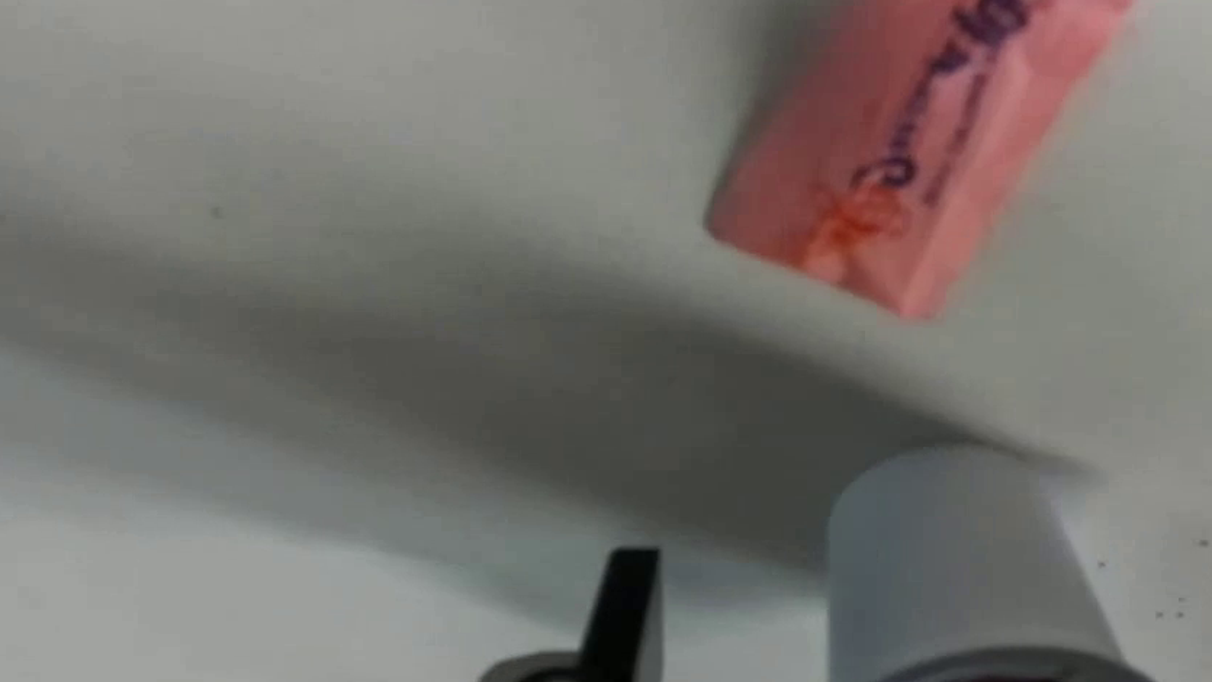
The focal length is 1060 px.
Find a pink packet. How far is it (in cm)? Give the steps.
Position in the image: (926, 140)
Edges: (823, 39), (1024, 169)
Size in the image = √((1024 − 823)² + (169 − 39)²) = 239 px
Real size ≈ 2.8 cm
Depth = focal length × real size ÷ size in the image = 1060 × 2.8 ÷ 239 = 12.4 cm
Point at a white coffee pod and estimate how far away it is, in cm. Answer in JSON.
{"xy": [963, 576], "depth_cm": 14.1}
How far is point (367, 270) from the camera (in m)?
0.138
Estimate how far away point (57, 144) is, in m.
0.125
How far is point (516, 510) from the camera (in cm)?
16.9
